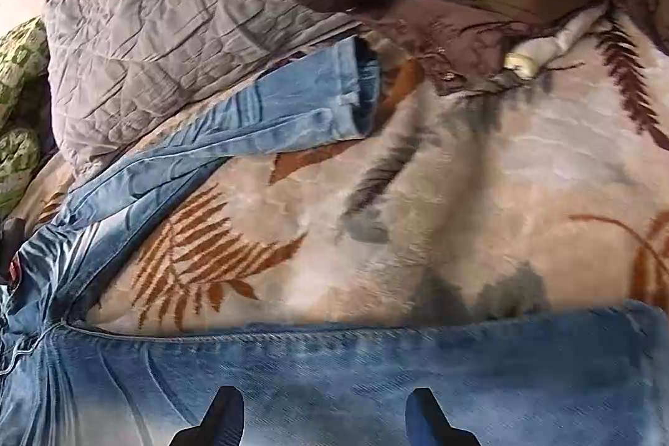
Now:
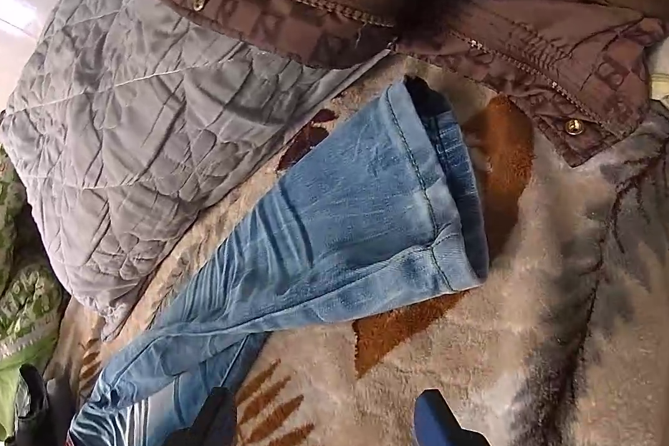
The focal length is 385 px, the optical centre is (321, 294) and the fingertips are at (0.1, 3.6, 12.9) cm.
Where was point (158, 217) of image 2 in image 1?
[159, 92]
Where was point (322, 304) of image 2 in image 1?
[259, 135]
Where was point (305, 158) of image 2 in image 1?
[277, 71]
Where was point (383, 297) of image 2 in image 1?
[298, 133]
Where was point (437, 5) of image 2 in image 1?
out of view
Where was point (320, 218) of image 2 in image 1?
[274, 103]
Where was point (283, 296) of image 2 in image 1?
[236, 131]
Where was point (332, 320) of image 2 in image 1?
[263, 149]
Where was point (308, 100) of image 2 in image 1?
[292, 41]
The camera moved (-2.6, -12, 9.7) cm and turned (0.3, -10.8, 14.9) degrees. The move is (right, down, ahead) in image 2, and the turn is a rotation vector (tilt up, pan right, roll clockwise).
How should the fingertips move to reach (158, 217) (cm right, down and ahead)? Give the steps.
In image 1: (159, 92)
Lens distortion: too large to triangulate
Depth by eye ≈ 32.1 cm
Right of the camera ≈ -14.8 cm
Down from the camera ≈ -7.0 cm
From the fingertips = (right, down, depth) - fingertips = (-14.8, -7.0, 32.1) - (0.1, 3.6, 12.9) = (-14.9, -10.6, 19.2) cm
If I closed now, would that point be between the fingertips? no
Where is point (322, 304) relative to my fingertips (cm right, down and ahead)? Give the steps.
In image 1: (259, 135)
Lens distortion: too large to triangulate
Depth by eye ≈ 19.6 cm
Right of the camera = (x - centre x) · depth / focal length = (322 - 321) · 19.6 / 385 = 0.1 cm
Down from the camera = (y - centre y) · depth / focal length = (304 - 294) · 19.6 / 385 = 0.5 cm
From the fingertips = (right, down, depth) - fingertips = (0.1, 0.5, 19.6) - (0.1, 3.6, 12.9) = (0.0, -3.1, 6.7) cm
If I closed now, would that point be between the fingertips? no
